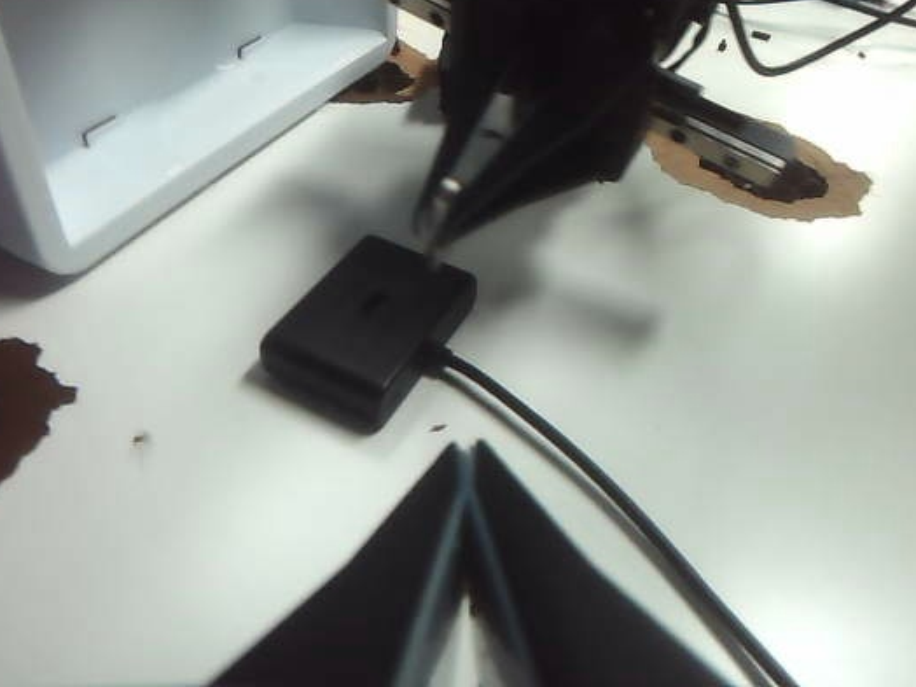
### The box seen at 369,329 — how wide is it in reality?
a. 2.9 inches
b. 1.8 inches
a

